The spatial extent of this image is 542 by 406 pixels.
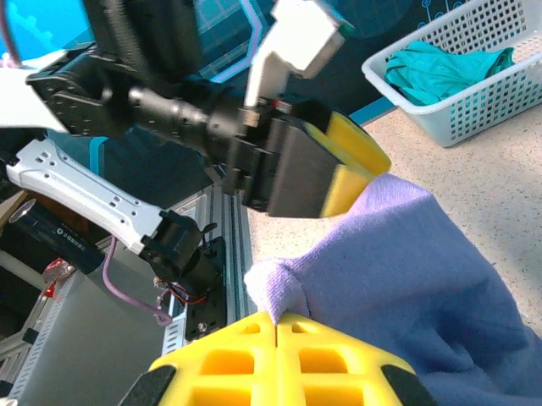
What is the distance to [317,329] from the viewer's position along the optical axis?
0.079 meters

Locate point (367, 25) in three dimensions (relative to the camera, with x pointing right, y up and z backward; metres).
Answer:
(0.189, 0.357, -0.648)

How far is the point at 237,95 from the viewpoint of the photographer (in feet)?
0.790

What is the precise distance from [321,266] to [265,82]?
0.150 metres

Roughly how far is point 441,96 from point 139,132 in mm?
588

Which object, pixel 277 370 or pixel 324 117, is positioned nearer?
pixel 277 370

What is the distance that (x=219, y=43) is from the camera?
0.636m

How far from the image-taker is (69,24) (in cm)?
57.0

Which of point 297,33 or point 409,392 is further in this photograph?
point 297,33

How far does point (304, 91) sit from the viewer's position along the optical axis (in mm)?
712

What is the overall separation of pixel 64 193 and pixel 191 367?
17.92 inches

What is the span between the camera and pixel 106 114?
248 millimetres

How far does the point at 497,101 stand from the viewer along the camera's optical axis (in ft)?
1.492

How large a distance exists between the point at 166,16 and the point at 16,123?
0.711 feet

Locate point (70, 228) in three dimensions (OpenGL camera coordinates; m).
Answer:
(-0.465, -0.052, -0.759)

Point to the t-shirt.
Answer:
(406, 271)

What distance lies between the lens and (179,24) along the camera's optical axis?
0.204m

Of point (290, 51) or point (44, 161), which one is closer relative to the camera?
point (290, 51)
